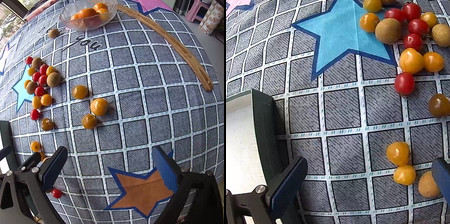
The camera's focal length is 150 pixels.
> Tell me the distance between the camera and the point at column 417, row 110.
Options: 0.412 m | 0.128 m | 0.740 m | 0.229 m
0.128 m
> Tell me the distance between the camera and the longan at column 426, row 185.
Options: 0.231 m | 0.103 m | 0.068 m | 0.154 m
0.103 m
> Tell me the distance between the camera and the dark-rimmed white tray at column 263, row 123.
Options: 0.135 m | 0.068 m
0.135 m
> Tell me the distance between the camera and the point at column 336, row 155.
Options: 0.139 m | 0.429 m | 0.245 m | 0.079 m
0.139 m
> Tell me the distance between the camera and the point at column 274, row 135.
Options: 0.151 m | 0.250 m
0.151 m
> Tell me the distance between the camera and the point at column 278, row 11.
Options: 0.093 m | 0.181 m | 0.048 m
0.181 m
